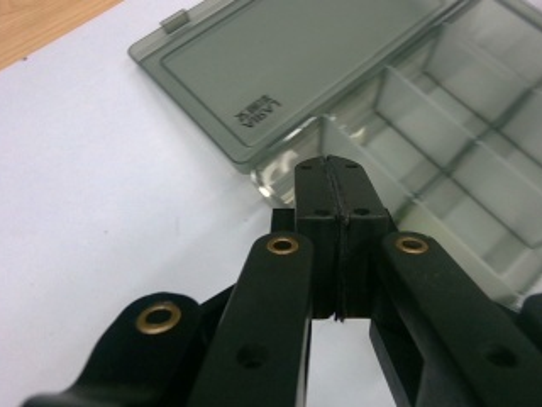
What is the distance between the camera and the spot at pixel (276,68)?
Maybe 25 centimeters.
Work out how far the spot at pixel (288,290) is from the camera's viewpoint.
I'd say 6 centimeters.
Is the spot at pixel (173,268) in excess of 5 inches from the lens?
Yes.
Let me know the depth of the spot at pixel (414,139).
Its depth is about 22 centimeters.
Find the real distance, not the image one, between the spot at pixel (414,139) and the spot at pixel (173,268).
About 16 centimeters, straight-line.
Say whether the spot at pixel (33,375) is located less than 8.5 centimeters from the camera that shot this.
No.
